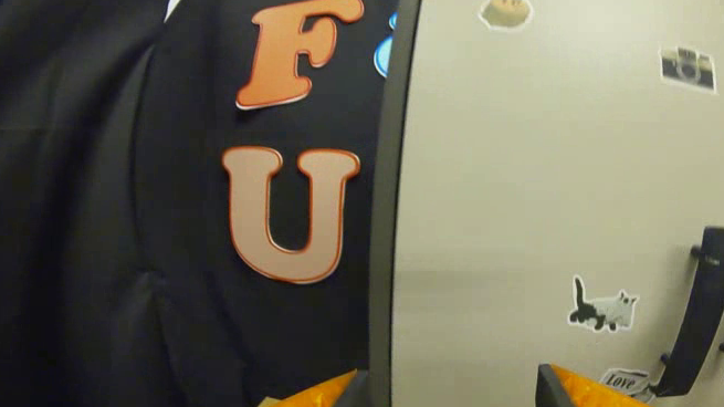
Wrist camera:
- How far is the spot at 275,198 from where the picture was taken?
- 68.6 cm
- How far away from the viewer does the spot at 354,174 sit?
- 64.7 cm
- Check: the spot at 336,361 nearer than 30 cm to camera?
- no
- Camera-to-spot at 181,275 range?
- 72.3 cm
- How far does the camera sit from the spot at 166,154?
- 69.7 cm
- If I'm looking through this camera, how far away is the spot at 311,95?
- 65.8 cm
